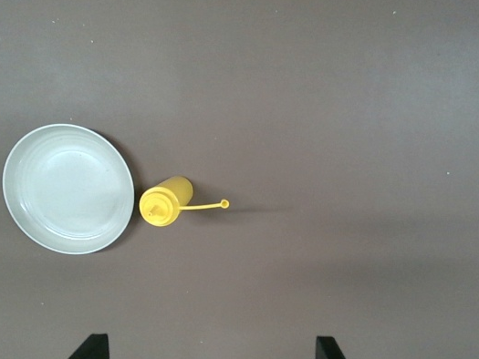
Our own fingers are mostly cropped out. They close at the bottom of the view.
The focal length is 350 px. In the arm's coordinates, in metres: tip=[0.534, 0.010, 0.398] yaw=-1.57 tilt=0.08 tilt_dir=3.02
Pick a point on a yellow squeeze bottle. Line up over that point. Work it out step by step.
Yellow squeeze bottle: at (161, 202)
Where the gripper would land: (231, 204)
Offset right in the picture ≈ -0.076 m
Offset up in the picture ≈ 0.028 m
Picture right, in the arm's axes = (cos(yaw), sin(yaw)) = (cos(-1.57), sin(-1.57)) = (0.001, -1.000)
Picture up, in the arm's axes = (-sin(yaw), cos(yaw)) = (1.000, 0.001)
Move = offset right * picture right + offset up * picture up = -0.076 * (0.001, -1.000) + 0.028 * (1.000, 0.001) = (0.028, 0.076) m
Target = tip + move = (0.534, 0.010) + (0.028, 0.076) = (0.562, 0.086) m
Length of the move = sqrt(0.028^2 + 0.076^2) = 0.081 m
Lined up already (within 0.02 m)? 0.081 >= 0.02, so no
